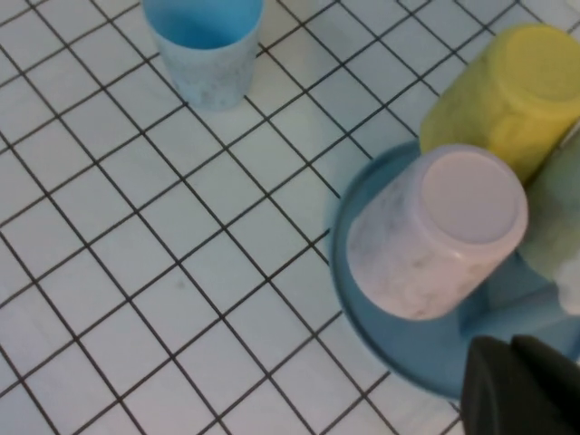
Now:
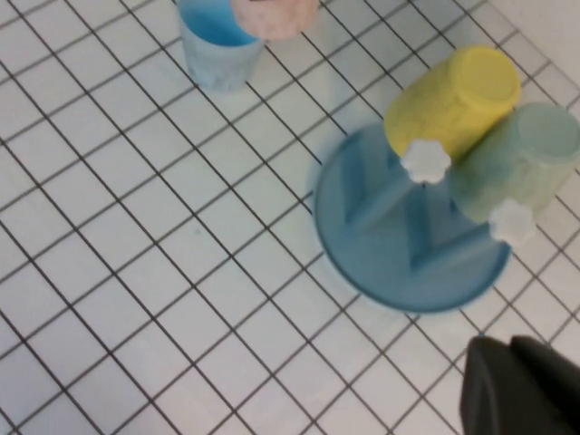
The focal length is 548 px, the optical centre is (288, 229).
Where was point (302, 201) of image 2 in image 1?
[313, 245]
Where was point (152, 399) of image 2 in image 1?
out of view
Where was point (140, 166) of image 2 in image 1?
[116, 203]
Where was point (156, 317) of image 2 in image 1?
[122, 398]
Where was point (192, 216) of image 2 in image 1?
[175, 264]
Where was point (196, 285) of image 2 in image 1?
[175, 355]
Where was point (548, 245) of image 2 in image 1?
out of view
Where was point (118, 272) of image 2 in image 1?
[80, 337]
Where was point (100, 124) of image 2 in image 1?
[71, 153]
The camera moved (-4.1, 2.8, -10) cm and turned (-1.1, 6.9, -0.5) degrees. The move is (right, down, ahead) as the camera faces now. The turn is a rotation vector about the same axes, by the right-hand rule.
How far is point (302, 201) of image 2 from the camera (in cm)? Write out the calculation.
Match in image 1: (313, 245)
Lens distortion: small
With the camera's turn undone = (313, 245) rotated by (1.1, -6.9, 0.5) degrees = (247, 234)
Disparity in x = 247 - 302 = -55 px
Pixels from centre = 247 - 288 = -41 px
Depth = (focal length · move right - pixels from centre · move ahead) / disparity = (548 · (-4.1) - (-41) · (-10)) / (-55) = (-2246.8 - 410) / (-55) = -2656.8 / (-55) = 48.3 cm
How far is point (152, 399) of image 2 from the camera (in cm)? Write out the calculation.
Match in image 1: out of view, so can't triangulate
Depth by eye ≈ 41.4 cm
